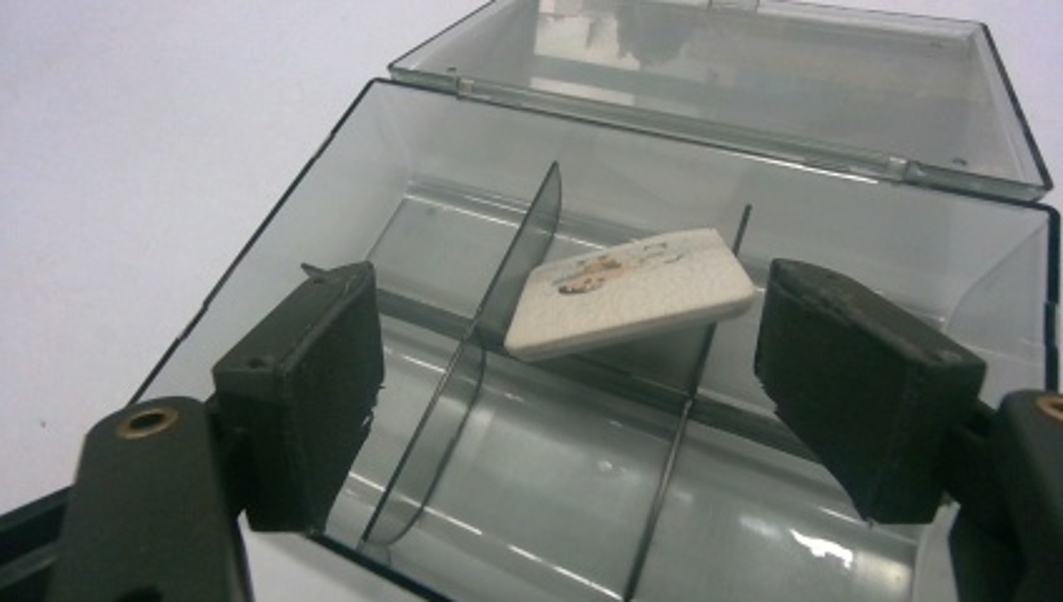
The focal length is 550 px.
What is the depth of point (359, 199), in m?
0.179
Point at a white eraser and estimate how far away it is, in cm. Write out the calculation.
Pixel: (655, 284)
Opposite edges: (514, 316), (740, 268)
Span in the image = sqrt((740 - 514)^2 + (316 - 268)^2) = 231 px
Actual span ≈ 5.5 cm
Distance = focal length * actual span / span in the image = 550 * 5.5 / 231 = 13.1 cm
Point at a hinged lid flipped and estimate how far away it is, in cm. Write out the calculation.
Pixel: (853, 94)
Opposite edges: (457, 25), (1021, 116)
Span in the image = sqrt((1021 - 457)^2 + (116 - 25)^2) = 571 px
Actual span ≈ 21.7 cm
Distance = focal length * actual span / span in the image = 550 * 21.7 / 571 = 20.9 cm
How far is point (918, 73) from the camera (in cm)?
20.3
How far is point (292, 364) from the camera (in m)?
0.068
